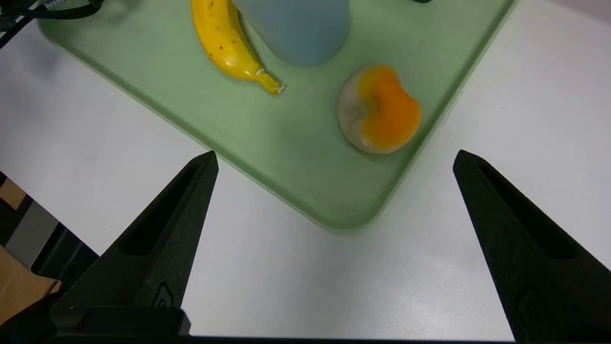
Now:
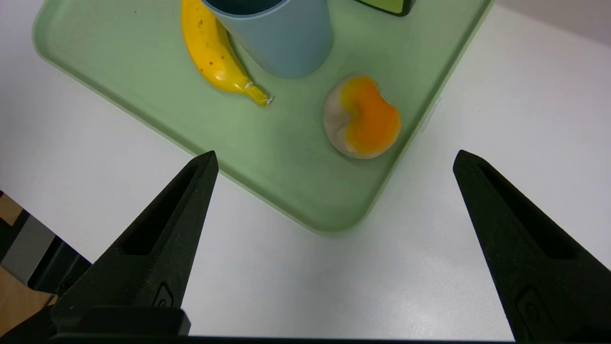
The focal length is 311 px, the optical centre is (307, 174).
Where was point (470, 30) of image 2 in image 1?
[498, 19]
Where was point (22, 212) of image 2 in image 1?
[25, 197]
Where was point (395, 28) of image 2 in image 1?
[417, 16]
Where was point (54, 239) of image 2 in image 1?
[58, 225]
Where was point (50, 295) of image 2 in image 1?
[54, 281]
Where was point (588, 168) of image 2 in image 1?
out of view
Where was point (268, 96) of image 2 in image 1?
[280, 85]
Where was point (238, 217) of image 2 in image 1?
[245, 210]
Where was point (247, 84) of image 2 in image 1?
[258, 71]
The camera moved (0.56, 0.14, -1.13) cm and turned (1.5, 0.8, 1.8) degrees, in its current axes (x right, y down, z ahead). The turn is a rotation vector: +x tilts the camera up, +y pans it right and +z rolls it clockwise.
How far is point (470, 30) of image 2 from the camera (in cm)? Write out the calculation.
Match in image 1: (498, 19)
Lens distortion: small
With the camera's turn undone = (498, 19) rotated by (-1.5, -0.8, -1.8) degrees = (485, 25)
Parallax in x = 485 - 470 = 15 px
Pixels from centre = 485 - 307 = 178 px
Depth = (focal length * move right - pixels from centre * move ahead) / parallax = (311 * 0.56 - 178 * (-1.13)) / 15 = (174.16 - (-201.14)) / 15 = 375.3 / 15 = 25.0 cm
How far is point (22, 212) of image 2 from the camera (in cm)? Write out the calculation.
Match in image 1: (25, 197)
Lens distortion: small
With the camera's turn undone = (25, 197) rotated by (-1.5, -0.8, -1.8) degrees = (17, 215)
Parallax in x = 17 - 22 = -5 px, too small to triangulate
Depth: about 43.1 cm
